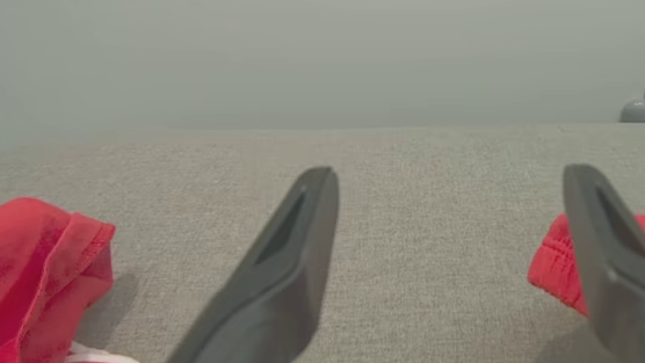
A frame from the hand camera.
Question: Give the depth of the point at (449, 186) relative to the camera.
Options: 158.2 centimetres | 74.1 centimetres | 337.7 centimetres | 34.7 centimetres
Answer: 34.7 centimetres

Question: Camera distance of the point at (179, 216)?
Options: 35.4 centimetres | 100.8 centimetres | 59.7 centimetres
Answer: 35.4 centimetres

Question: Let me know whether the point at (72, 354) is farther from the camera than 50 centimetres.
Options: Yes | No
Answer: No

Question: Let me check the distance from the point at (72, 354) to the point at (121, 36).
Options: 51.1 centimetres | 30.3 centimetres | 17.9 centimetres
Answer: 51.1 centimetres

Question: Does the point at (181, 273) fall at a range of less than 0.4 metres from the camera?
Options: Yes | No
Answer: Yes

